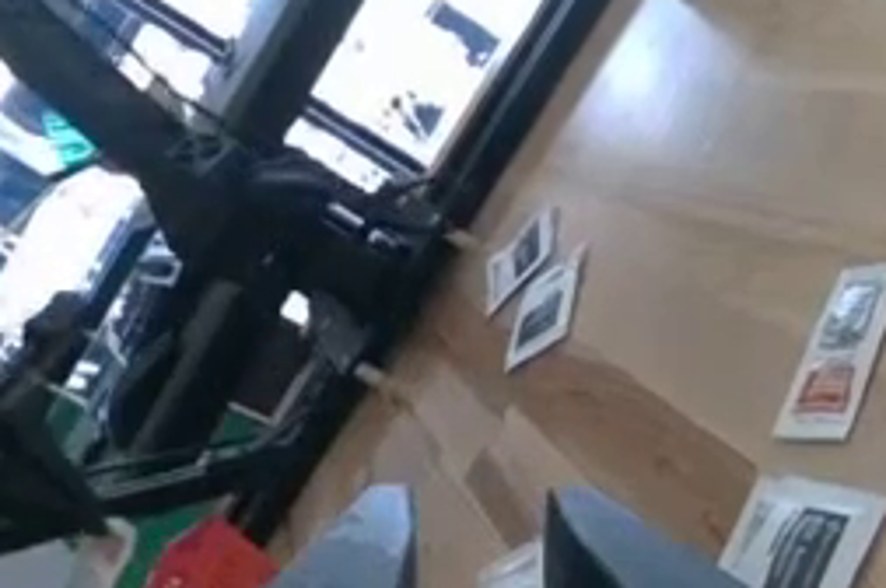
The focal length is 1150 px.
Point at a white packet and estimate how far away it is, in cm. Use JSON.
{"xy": [828, 390], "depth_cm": 34.3}
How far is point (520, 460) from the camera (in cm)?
50.4
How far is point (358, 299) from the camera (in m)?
0.745
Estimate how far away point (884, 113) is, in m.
0.390
